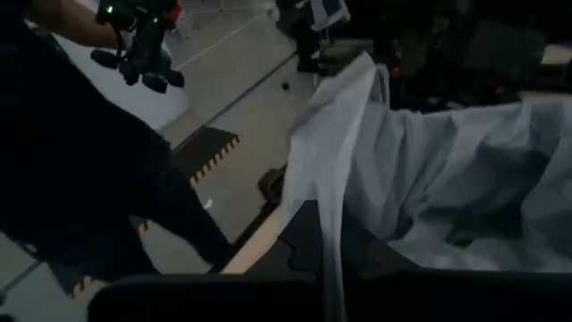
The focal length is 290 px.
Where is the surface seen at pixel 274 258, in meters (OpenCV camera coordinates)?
(-0.003, 0.021, 0.063)

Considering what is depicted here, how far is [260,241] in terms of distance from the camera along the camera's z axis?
20.19 inches

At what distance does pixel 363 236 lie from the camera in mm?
73

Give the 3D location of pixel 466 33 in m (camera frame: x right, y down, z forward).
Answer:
(0.186, -0.135, 0.297)

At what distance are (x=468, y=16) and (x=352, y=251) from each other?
0.33m

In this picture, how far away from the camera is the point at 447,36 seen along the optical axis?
0.30 m

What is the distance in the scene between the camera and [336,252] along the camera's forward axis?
0.241 feet

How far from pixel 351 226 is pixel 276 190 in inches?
19.41

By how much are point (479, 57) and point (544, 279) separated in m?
0.34

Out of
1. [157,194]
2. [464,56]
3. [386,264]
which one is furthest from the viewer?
[157,194]

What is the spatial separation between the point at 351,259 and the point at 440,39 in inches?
12.51

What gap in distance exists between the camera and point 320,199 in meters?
0.10

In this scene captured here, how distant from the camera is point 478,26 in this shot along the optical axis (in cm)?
29.5

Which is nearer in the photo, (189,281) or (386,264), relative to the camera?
(189,281)

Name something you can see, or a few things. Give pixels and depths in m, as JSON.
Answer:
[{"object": "liner", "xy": [331, 224], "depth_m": 0.082}]

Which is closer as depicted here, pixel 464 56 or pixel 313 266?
pixel 313 266

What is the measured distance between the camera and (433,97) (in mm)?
326

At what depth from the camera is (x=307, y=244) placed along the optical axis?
69mm
